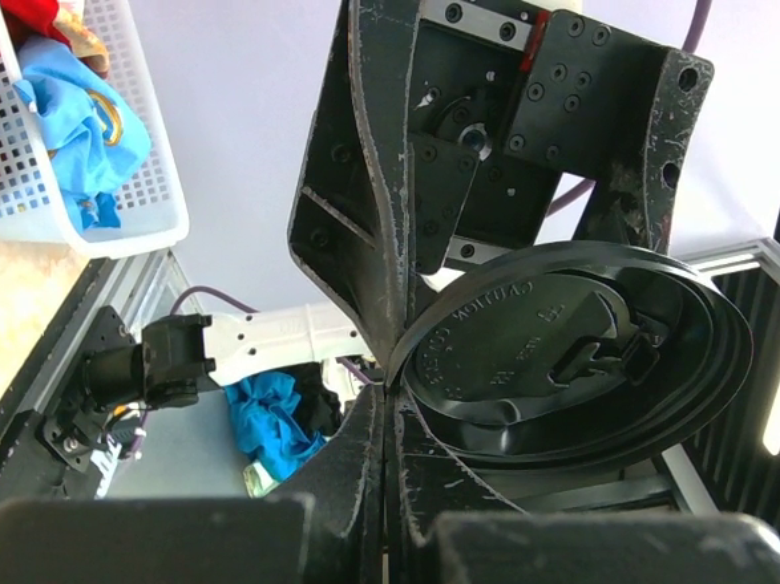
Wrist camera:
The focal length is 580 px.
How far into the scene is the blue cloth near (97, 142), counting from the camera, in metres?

0.497 m

